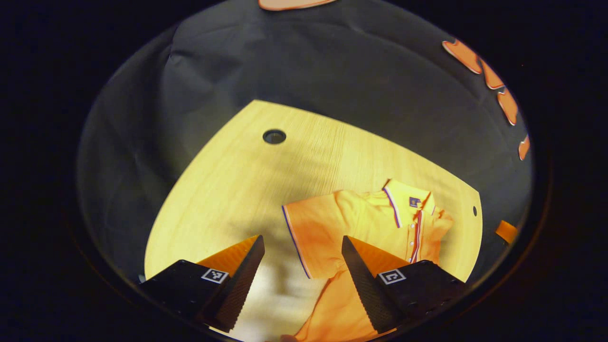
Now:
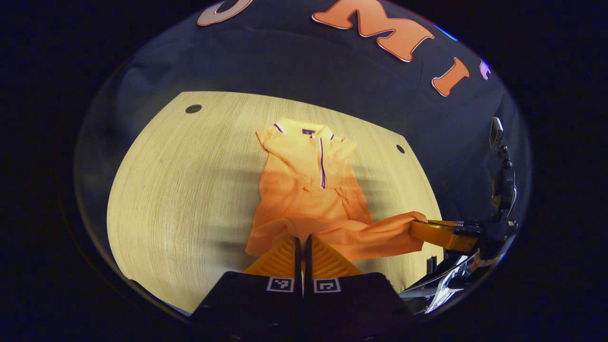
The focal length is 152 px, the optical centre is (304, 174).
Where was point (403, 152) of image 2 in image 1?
[475, 214]
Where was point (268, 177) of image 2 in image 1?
hidden
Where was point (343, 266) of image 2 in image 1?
on the gripper
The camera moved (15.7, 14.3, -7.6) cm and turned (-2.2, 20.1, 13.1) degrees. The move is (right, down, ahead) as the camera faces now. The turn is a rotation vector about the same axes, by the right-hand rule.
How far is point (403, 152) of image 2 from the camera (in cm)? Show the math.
Same point in image 1: (475, 214)
Lens distortion: too large to triangulate
Depth ≈ 59.9 cm
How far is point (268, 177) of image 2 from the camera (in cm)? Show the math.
Same point in image 1: hidden, so can't triangulate
Depth ≈ 31.0 cm
